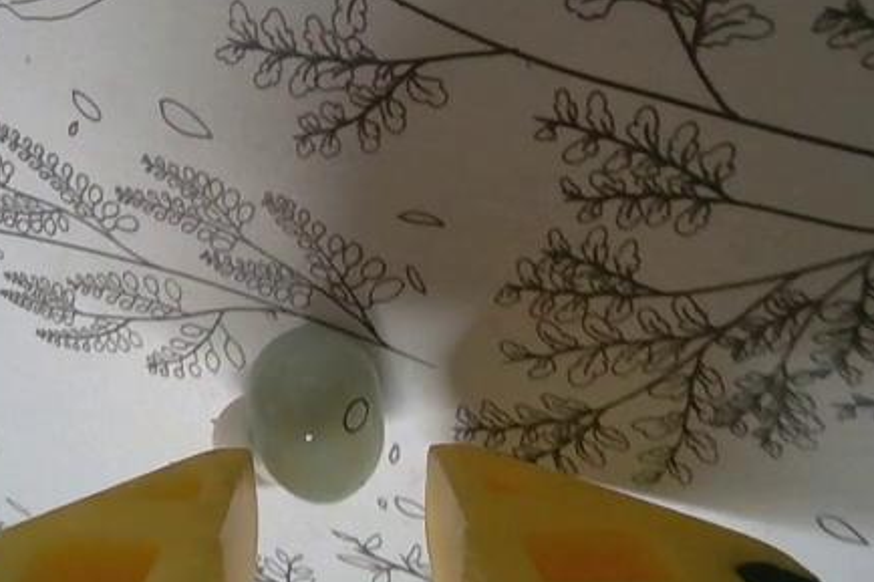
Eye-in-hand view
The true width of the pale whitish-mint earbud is 16 millimetres.
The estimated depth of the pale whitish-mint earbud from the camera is 91 millimetres.
